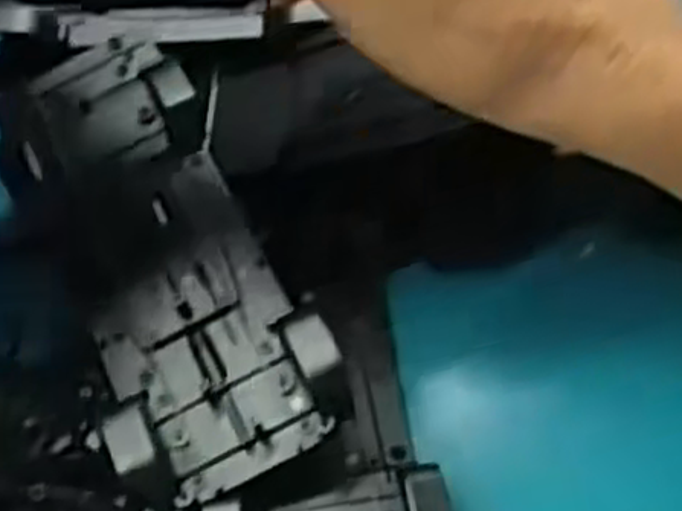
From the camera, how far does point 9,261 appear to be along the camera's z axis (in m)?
0.452

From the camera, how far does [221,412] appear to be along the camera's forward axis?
0.385 meters

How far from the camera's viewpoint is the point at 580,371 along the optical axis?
43.5 cm

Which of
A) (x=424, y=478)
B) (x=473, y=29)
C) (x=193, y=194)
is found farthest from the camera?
(x=193, y=194)

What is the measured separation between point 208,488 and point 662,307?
179 mm

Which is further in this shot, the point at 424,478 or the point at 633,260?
the point at 633,260

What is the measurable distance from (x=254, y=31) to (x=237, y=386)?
0.500 ft

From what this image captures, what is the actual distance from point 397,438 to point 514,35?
0.175 meters

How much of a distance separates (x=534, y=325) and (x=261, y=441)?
128mm

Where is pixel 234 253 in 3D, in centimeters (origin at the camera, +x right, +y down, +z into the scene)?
(-3.9, -0.1, 41.5)

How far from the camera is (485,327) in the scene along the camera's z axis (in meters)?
0.454

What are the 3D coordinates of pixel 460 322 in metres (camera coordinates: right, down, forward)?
(0.047, 0.027, 0.456)

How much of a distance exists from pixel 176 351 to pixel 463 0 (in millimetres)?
181

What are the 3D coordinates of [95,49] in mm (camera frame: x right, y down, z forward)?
(-101, -85, 462)

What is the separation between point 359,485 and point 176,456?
2.48 inches

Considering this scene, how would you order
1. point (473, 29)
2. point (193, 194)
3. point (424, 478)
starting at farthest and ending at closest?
point (193, 194) > point (424, 478) > point (473, 29)

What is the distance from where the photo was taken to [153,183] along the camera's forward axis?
0.435 meters

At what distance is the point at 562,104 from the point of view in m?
0.286

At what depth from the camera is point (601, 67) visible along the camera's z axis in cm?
28.0

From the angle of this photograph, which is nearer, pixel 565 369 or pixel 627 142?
pixel 627 142

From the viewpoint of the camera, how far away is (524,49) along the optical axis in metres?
0.278

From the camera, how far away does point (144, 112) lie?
44.1cm
